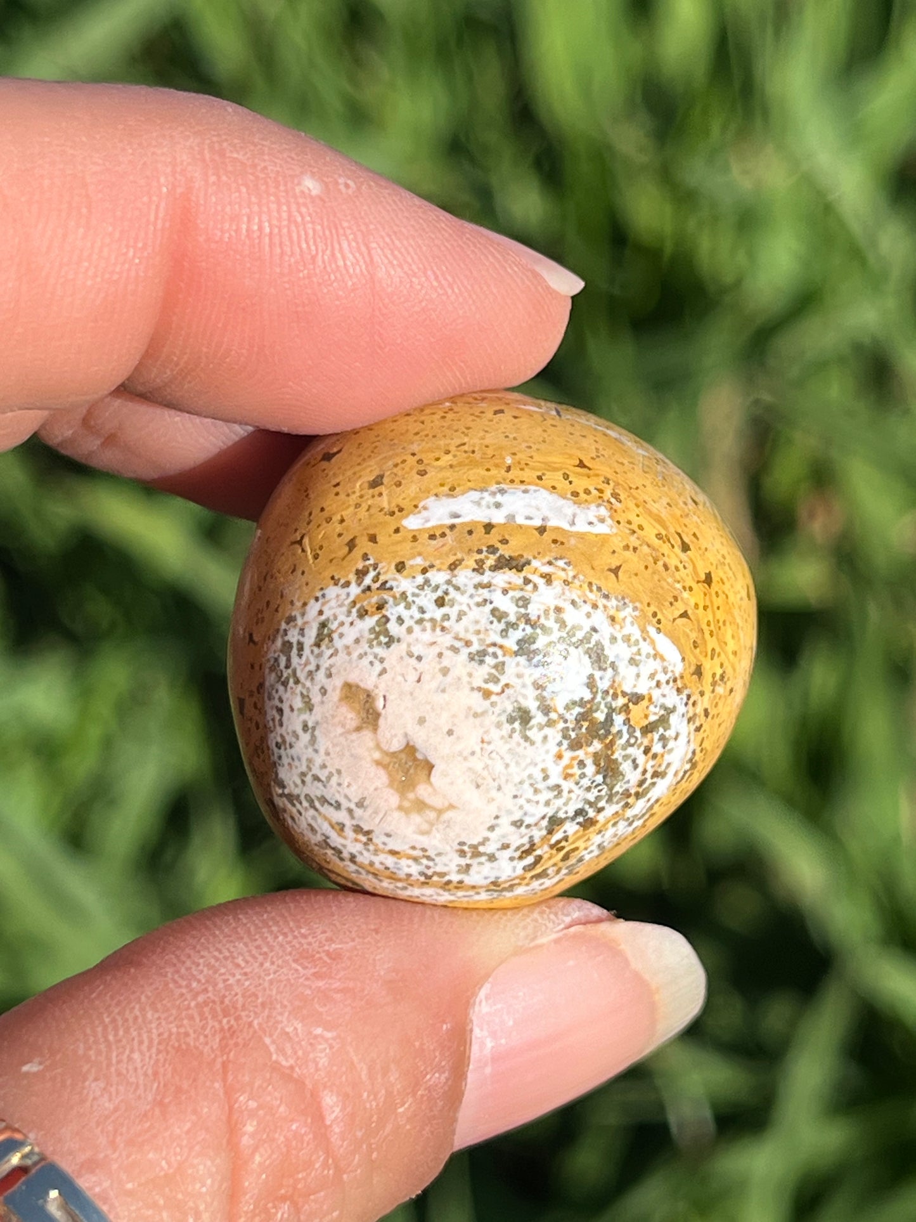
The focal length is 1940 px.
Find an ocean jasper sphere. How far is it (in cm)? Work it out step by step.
Location: (482, 649)
Edges: (259, 792), (710, 506)
Size in the image = sqrt((710 - 259)**2 + (792 - 506)**2) = 534 px
Real size ~ 3.0 cm
Distance from the camera = focal length * real size / size in the image = 1940 * 3.0 / 534 = 10.9 cm
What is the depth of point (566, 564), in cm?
10.8
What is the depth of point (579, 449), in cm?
11.3
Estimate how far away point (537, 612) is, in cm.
10.7
